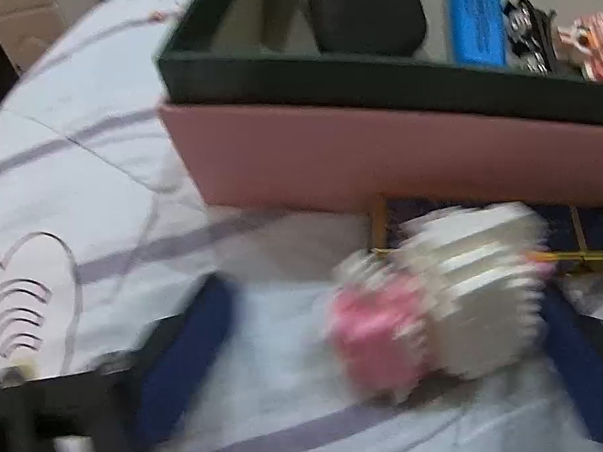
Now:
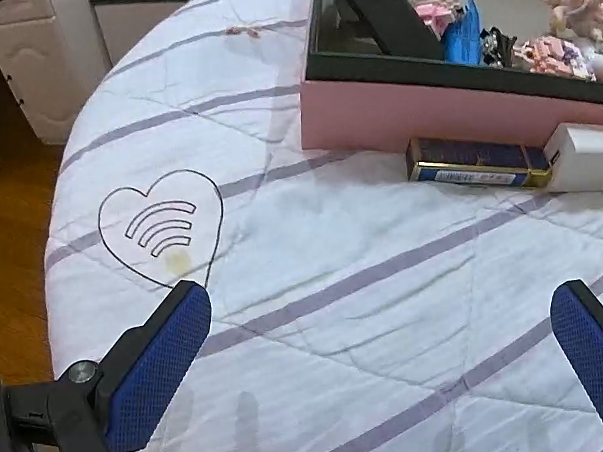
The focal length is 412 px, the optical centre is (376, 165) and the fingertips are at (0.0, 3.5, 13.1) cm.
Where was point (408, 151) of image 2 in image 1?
[371, 218]
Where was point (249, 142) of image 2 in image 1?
[131, 191]
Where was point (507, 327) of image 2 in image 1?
out of view
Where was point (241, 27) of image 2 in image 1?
[170, 12]
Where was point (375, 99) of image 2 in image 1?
[294, 137]
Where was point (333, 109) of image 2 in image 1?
[227, 148]
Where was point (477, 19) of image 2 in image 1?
out of view
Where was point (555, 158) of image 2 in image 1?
out of view
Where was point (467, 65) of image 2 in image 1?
[477, 64]
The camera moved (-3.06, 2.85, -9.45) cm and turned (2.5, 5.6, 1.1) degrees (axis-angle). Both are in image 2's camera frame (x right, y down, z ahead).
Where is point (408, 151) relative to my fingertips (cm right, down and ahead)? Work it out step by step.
Match in image 1: (371, 218)
Lens distortion: small
Corrected for the turn = (371, 218) rotated by (-2.5, -5.6, -1.1) degrees = (332, 237)
Shift in y = 237 - 151 = 86 px
Pixels from centre = 237 - 165 = 72 px
Depth = (focal length * move down - pixels from centre * move ahead) / shift = (412 * 2.85 - 72 * (-9.45)) / 86 = (1174.2 - (-680.4)) / 86 = 1854.6 / 86 = 21.6 cm
Right of the camera = (x - centre x) * depth / focal length = (408 - 376) * 21.6 / 412 = 1.7 cm
Down from the camera = (y - centre y) * depth / focal length = (151 - 165) * 21.6 / 412 = -0.7 cm
Offset = (right, down, depth) - fingertips = (1.7, -0.7, 21.6) - (0.0, 3.5, 13.1) = (1.7, -4.2, 8.5) cm
Between the fingers? no
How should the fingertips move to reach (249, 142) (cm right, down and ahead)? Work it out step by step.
Match in image 1: (131, 191)
Lens distortion: too large to triangulate
Depth ≈ 21.0 cm
Right of the camera ≈ -6.7 cm
Down from the camera ≈ -1.2 cm
Offset = (right, down, depth) - fingertips = (-6.7, -1.2, 21.0) - (0.0, 3.5, 13.1) = (-6.7, -4.7, 7.9) cm
Between the fingers? no
